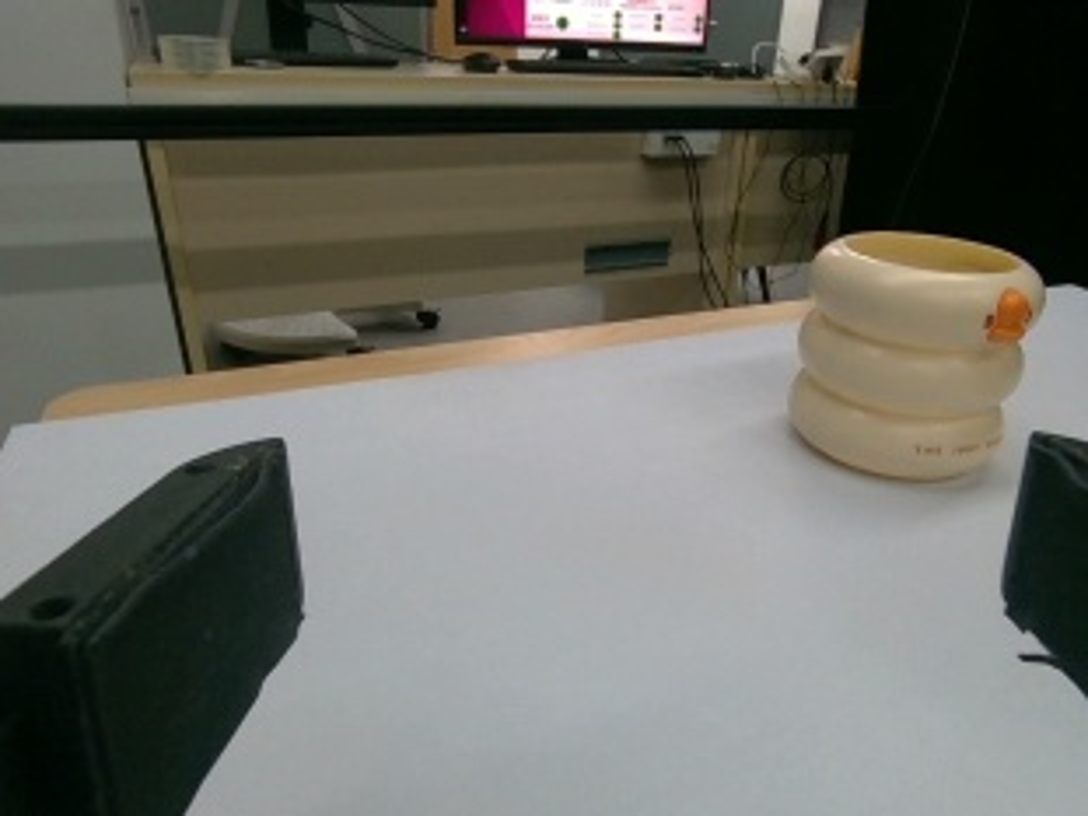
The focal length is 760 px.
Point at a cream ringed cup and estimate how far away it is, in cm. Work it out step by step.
Pixel: (918, 351)
Opposite edges: (798, 330), (1020, 380)
Span in the image = sqrt((1020 - 798)^2 + (380 - 330)^2) = 228 px
Actual span: about 10.0 cm
Depth = focal length * actual span / span in the image = 760 * 10.0 / 228 = 33.3 cm
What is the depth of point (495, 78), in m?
1.368
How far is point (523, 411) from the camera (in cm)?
41.5
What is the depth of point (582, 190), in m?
1.560
